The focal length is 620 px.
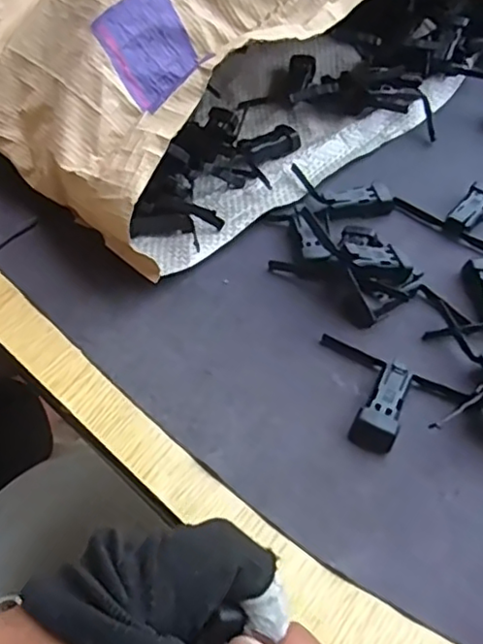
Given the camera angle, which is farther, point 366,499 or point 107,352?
point 107,352

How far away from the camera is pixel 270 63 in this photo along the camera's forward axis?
49.7cm

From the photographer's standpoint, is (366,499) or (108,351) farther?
(108,351)

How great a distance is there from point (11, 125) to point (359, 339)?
26.6 cm

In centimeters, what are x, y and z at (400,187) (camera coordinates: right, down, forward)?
(10.6, -9.3, 42.8)

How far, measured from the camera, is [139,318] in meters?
0.363

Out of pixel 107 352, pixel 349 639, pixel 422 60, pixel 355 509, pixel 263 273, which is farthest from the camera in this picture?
pixel 422 60

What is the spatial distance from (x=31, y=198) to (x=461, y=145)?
12.44 inches

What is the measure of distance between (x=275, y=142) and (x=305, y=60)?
0.322 ft

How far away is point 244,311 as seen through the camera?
0.370 metres

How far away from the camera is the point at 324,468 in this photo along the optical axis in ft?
1.039

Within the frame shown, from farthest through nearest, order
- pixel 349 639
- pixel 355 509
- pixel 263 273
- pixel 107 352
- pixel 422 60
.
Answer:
pixel 422 60 → pixel 263 273 → pixel 107 352 → pixel 355 509 → pixel 349 639

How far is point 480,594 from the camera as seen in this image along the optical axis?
0.939ft

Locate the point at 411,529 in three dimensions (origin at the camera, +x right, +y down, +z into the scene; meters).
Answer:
(0.075, 0.092, 0.301)

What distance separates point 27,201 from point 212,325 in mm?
161

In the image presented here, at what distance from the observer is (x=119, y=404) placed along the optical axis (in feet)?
1.089

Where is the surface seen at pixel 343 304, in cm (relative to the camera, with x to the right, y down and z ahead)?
(5.8, -1.2, 37.3)

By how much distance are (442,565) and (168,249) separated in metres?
0.221

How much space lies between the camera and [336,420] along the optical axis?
13.10 inches

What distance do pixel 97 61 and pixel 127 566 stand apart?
0.275 meters

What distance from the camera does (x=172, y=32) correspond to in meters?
0.360

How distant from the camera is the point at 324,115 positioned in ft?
1.592

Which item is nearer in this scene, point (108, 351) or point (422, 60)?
point (108, 351)
